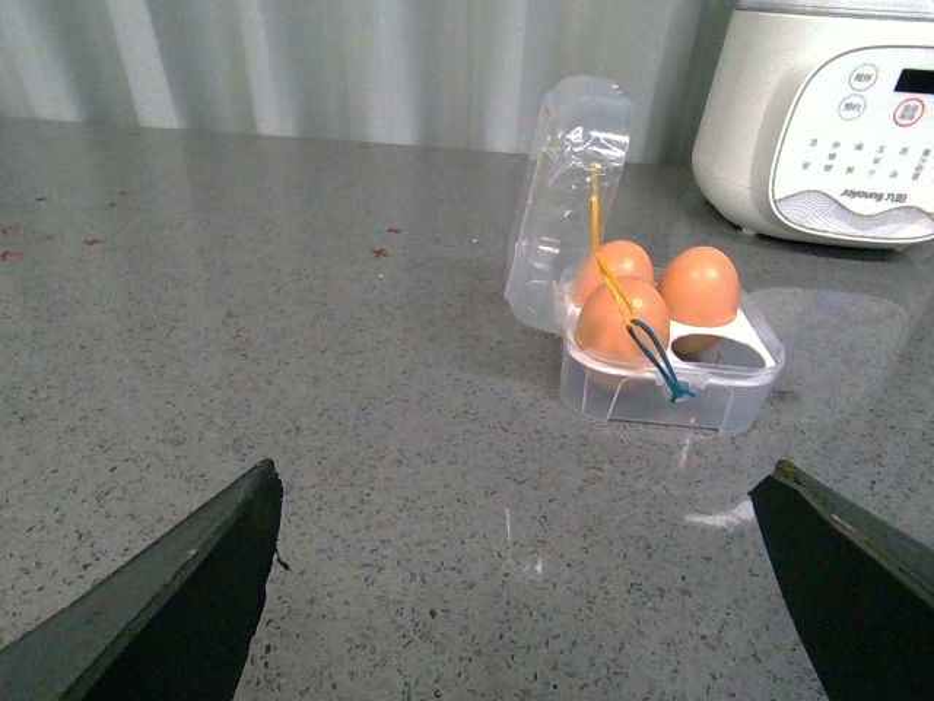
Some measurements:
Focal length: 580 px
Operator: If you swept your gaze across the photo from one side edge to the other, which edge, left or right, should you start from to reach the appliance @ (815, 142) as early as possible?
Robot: right
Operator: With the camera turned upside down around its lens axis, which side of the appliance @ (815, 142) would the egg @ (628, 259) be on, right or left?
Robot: right
